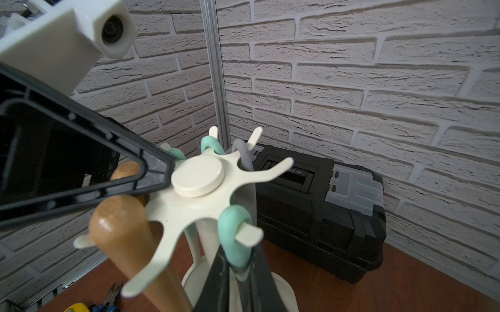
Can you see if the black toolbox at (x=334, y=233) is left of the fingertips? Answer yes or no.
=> no
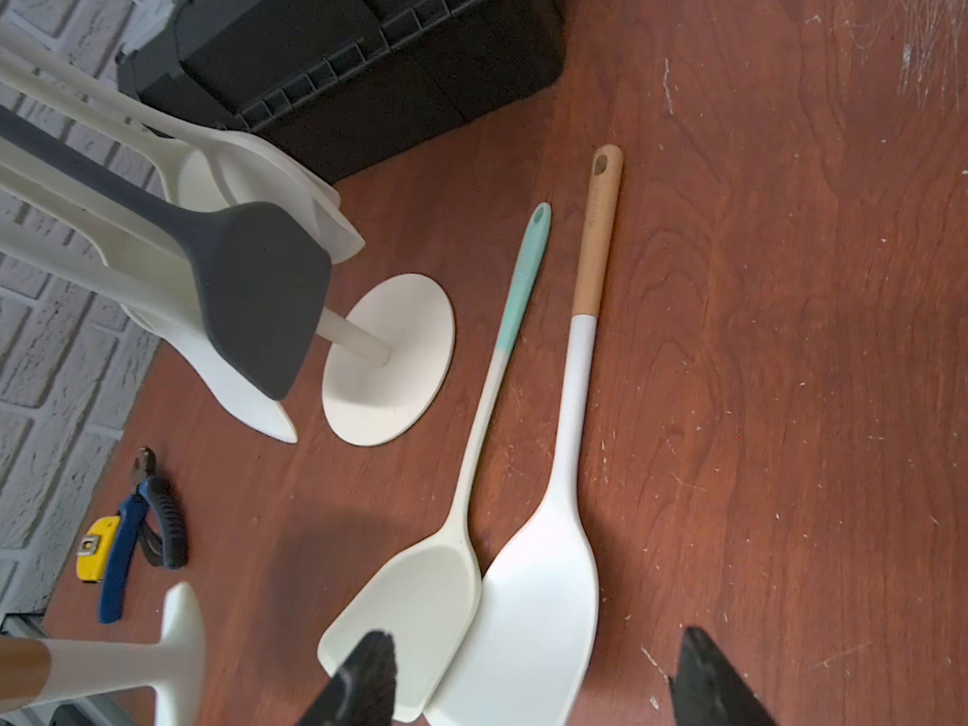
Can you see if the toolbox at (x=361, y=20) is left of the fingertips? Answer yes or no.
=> yes
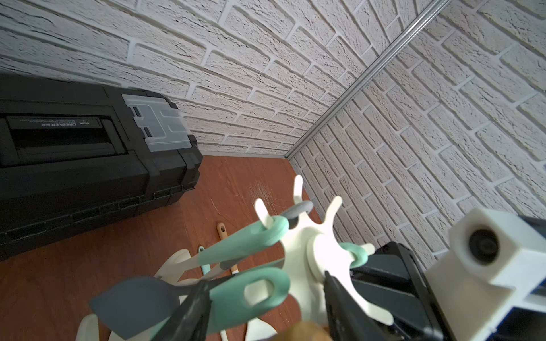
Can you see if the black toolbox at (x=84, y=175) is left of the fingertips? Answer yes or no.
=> yes
